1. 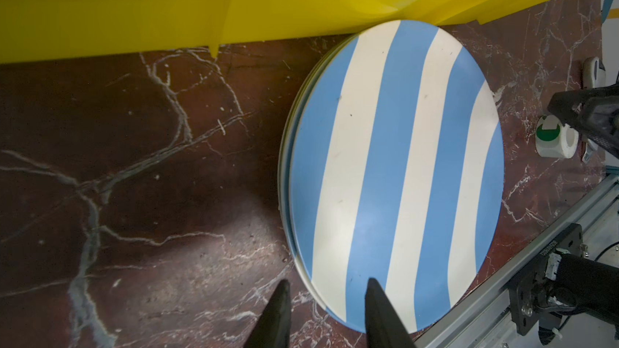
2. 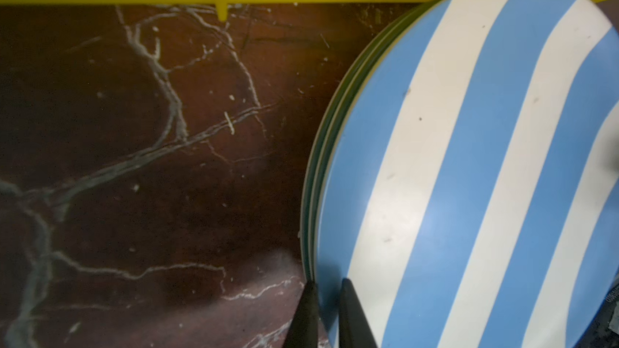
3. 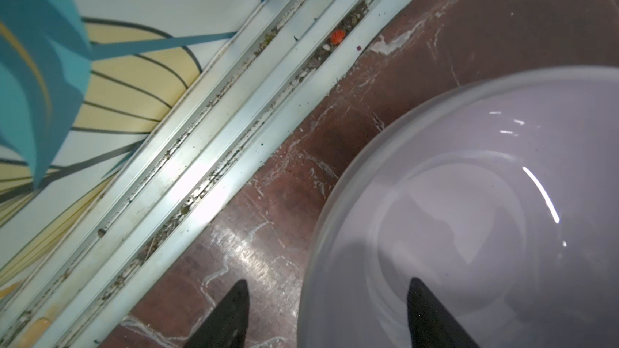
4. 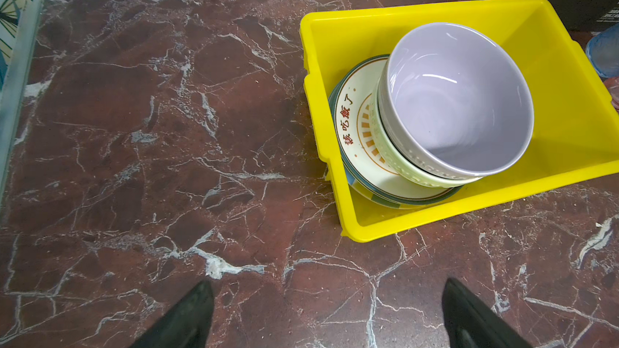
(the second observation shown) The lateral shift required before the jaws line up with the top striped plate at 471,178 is 0.070 m right.
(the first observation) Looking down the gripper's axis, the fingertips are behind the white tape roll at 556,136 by 0.220 m.
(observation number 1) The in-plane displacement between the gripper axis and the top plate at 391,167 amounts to 0.045 m right and 0.002 m up.
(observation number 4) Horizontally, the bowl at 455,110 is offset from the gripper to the right.
